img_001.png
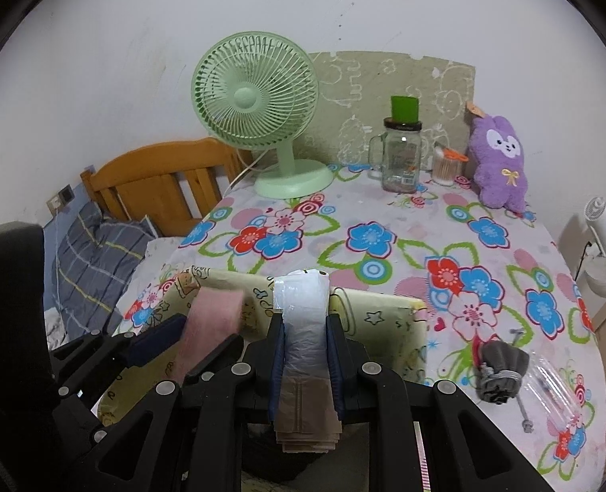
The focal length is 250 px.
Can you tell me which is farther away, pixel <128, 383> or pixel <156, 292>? pixel <156, 292>
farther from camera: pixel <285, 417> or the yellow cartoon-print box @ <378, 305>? the yellow cartoon-print box @ <378, 305>
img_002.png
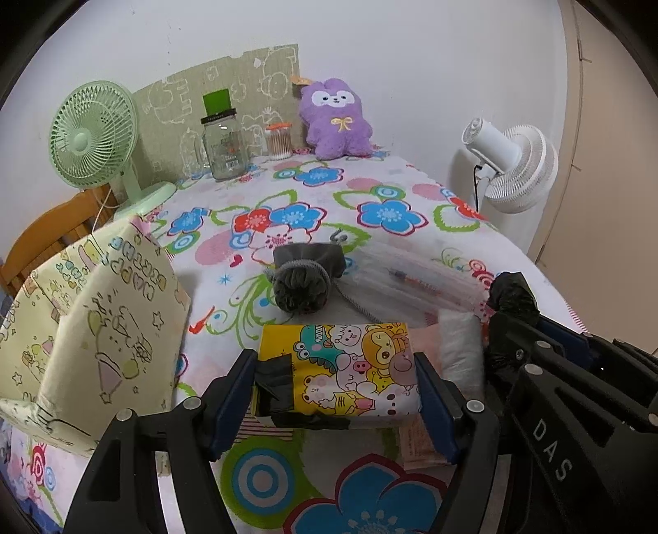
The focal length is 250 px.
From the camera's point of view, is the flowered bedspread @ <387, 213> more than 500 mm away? nope
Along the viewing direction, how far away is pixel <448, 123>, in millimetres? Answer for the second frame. 574 mm
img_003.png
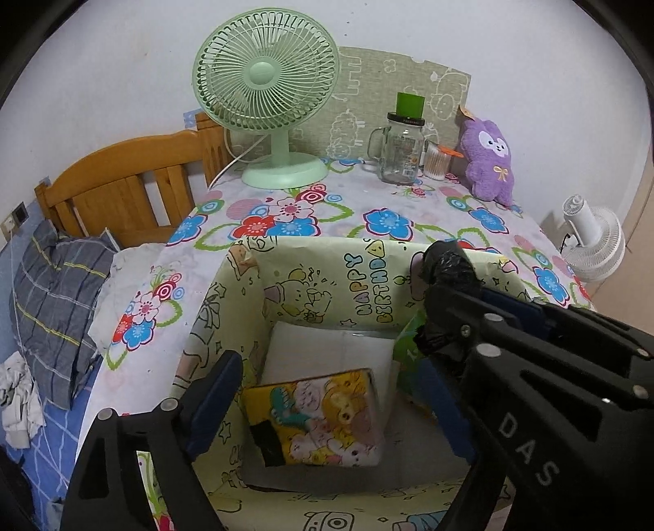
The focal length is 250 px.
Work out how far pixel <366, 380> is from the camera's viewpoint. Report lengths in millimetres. 113 mm
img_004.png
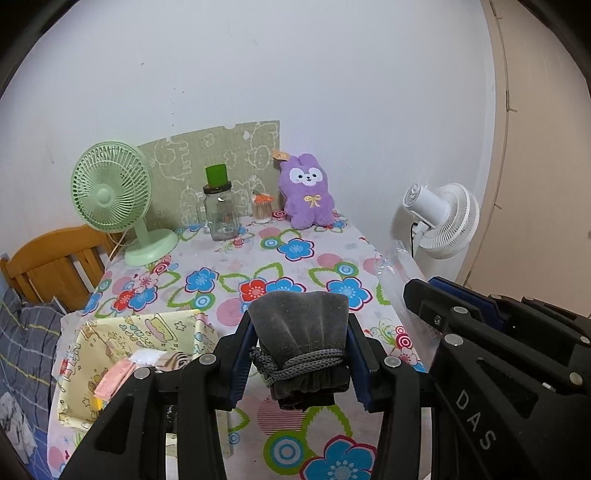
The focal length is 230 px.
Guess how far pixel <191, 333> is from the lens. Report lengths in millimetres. 246 mm
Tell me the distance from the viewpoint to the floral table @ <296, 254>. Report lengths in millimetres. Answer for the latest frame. 498 mm
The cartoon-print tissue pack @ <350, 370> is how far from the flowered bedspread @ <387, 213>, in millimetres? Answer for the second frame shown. 222 mm
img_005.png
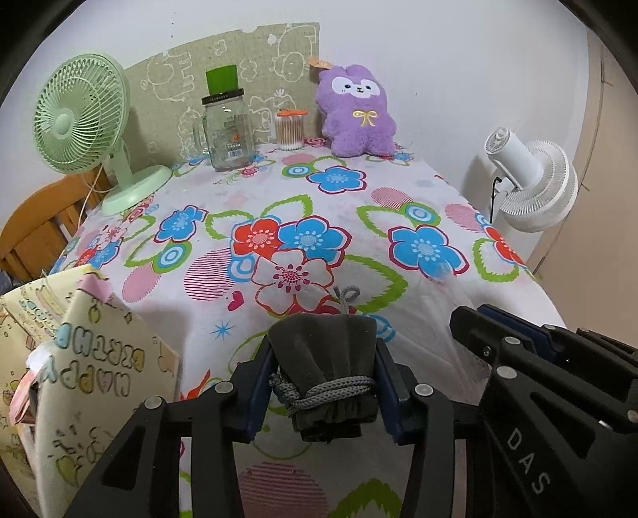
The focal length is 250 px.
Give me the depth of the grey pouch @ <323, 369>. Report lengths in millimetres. 96 mm
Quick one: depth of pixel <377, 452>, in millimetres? 111 mm
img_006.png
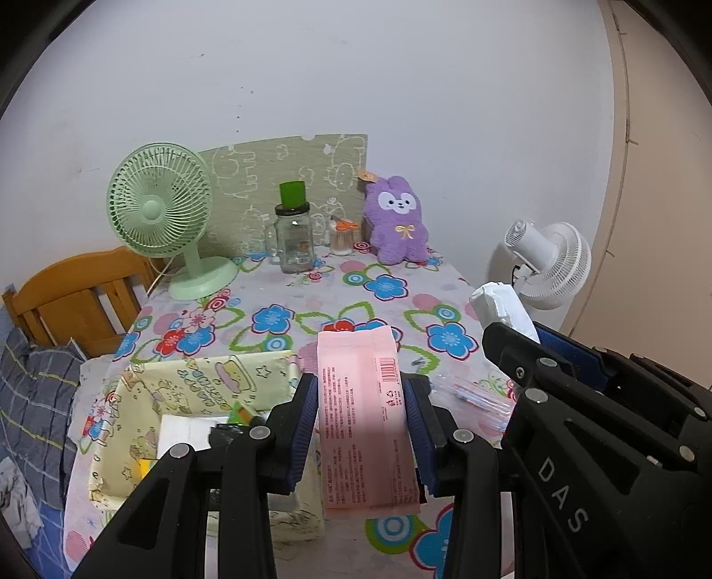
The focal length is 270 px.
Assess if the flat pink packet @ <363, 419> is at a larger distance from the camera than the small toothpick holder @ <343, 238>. nope
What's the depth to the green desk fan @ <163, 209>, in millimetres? 341 mm
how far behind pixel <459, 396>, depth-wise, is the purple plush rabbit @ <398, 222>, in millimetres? 277 mm
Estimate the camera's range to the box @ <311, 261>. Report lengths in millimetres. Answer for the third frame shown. 159 mm
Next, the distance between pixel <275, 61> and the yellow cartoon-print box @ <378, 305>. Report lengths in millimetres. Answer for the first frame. 345 mm
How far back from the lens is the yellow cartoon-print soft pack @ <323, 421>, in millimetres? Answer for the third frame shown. 112 mm
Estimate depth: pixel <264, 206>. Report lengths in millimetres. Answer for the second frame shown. 328 mm
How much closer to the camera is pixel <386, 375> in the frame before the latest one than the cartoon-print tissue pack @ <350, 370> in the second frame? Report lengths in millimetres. 22 mm
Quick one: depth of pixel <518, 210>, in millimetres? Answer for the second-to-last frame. 454 mm
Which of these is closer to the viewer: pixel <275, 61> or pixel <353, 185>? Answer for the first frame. pixel <275, 61>
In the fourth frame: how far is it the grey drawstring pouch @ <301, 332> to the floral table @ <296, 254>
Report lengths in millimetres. 401 mm
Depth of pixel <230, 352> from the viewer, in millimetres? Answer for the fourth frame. 83 mm
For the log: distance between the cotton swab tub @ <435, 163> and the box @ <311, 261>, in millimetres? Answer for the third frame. 481 mm
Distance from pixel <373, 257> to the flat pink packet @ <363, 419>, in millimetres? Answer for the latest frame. 545 mm
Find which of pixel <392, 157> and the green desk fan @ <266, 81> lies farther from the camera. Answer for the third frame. pixel <392, 157>
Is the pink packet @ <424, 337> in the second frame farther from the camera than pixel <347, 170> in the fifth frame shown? nope
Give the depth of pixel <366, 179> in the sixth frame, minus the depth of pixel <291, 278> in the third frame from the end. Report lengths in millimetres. 165 mm
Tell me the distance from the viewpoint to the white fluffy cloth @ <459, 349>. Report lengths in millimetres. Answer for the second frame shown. 128 mm
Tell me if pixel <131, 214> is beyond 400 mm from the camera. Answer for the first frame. yep
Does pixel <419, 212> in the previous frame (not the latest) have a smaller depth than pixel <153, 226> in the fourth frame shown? yep
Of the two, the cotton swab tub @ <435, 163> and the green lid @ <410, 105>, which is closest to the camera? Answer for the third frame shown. the green lid
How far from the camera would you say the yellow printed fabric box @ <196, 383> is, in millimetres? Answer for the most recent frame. 236 mm
